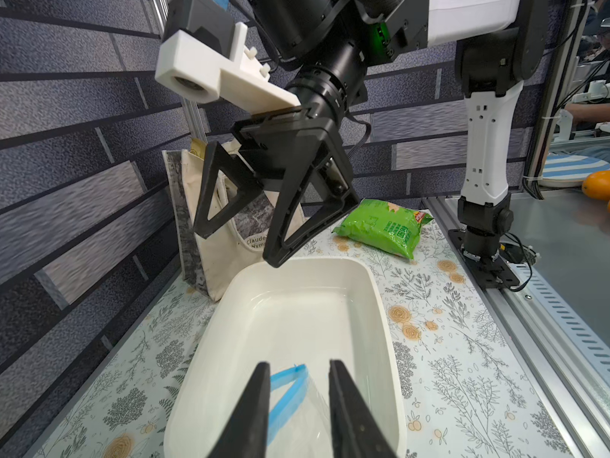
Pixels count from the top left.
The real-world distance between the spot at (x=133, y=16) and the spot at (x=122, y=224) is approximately 502 mm.
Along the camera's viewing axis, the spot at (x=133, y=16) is 638 mm out.
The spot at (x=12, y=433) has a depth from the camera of 373 mm.
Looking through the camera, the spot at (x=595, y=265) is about 537 mm away.
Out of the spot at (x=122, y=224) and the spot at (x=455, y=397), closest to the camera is the spot at (x=455, y=397).
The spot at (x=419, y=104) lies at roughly 743 mm from the camera.
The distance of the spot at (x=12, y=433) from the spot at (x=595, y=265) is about 1060 mm.
